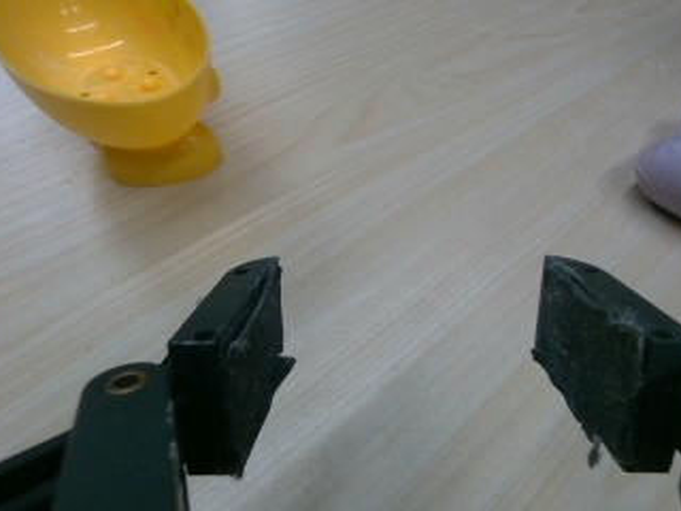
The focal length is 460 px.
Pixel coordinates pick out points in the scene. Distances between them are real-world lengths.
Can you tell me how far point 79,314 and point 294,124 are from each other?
0.425 ft

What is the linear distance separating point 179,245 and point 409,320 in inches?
3.74

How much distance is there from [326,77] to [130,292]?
161 millimetres

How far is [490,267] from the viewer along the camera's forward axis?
0.180 meters

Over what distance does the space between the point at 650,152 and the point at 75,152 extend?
0.260 m

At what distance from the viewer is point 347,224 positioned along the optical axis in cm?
19.5

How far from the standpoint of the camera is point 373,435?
0.463 ft

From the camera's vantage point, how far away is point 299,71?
0.878 feet

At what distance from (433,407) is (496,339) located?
1.39 inches

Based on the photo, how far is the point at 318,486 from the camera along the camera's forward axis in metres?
0.133

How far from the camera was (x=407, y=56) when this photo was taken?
0.279 meters

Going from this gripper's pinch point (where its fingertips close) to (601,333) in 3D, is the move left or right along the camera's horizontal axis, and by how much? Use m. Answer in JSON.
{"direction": "right", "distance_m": 0.026}

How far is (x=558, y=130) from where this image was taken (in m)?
0.235

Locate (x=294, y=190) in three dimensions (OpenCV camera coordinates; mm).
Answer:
(-20, -29, 207)

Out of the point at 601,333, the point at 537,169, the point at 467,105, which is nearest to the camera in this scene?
the point at 601,333

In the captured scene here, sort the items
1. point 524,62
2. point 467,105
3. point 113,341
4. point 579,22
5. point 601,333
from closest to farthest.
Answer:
point 601,333 → point 113,341 → point 467,105 → point 524,62 → point 579,22

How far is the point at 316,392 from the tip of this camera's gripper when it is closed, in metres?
0.058

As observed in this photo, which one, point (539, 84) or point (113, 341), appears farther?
point (539, 84)

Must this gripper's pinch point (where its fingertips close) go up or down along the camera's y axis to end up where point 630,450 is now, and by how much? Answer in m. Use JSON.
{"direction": "down", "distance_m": 0.023}

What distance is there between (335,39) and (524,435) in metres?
0.253

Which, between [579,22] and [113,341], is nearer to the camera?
[113,341]

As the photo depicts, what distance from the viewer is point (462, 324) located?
0.164 m

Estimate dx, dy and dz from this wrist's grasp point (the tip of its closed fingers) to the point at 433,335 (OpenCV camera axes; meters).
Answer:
(0.015, 0.021, 0.050)

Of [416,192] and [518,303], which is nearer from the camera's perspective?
[518,303]

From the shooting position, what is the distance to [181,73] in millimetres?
206

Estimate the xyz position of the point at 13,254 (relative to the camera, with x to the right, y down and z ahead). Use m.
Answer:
(-0.124, 0.000, 0.185)

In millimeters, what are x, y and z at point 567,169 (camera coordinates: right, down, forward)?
(110, -42, 216)
